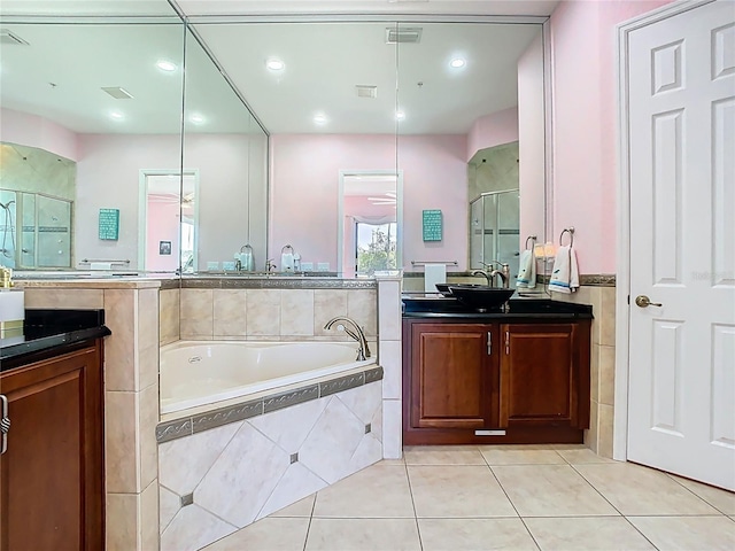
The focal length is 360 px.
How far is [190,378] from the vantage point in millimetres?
2475

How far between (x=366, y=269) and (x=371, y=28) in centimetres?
183

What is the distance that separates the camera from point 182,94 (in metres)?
2.78

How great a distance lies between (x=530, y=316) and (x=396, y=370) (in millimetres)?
905

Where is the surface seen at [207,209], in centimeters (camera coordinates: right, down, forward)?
(-134, -55, 305)

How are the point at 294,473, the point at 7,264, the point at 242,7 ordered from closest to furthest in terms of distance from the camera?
the point at 294,473 → the point at 7,264 → the point at 242,7

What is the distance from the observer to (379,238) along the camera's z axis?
9.85 ft

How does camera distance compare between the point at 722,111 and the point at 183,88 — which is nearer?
the point at 722,111

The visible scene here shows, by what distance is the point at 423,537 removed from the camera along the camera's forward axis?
4.84ft

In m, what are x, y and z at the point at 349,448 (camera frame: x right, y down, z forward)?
(-0.10, 0.92, 1.95)

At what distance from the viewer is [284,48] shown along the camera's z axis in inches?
113

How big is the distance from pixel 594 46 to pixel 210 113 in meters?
2.81

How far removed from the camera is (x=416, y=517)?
1.60 meters

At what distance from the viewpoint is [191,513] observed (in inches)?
55.3

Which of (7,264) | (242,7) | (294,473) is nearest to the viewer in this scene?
(294,473)

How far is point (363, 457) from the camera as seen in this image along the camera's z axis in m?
2.02

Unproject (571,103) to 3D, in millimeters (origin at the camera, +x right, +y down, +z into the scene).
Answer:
(1408, -1186, 2520)

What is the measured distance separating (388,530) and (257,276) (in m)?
2.03

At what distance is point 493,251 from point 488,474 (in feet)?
5.28

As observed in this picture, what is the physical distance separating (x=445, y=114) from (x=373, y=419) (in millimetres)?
2448

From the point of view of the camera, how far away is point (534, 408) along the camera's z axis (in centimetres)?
230

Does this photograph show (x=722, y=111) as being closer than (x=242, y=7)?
Yes

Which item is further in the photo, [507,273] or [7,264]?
[507,273]
